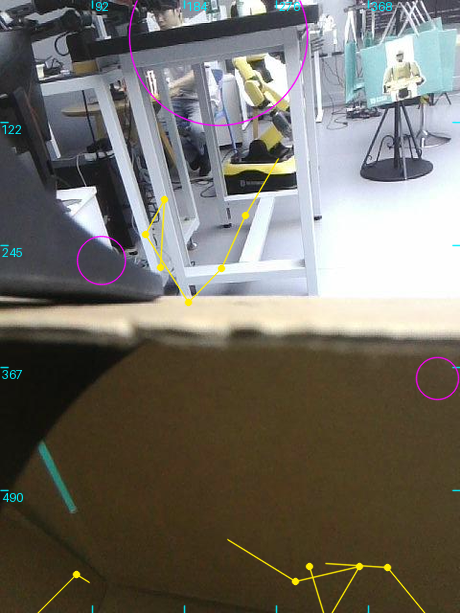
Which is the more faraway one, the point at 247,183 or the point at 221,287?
the point at 247,183
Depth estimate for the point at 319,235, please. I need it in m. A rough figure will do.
2.9 meters
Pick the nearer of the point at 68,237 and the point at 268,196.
the point at 68,237
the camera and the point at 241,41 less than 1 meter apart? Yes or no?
no
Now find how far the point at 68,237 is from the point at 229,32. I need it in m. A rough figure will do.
1.9 meters
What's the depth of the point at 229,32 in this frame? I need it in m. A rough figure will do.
1.7 meters
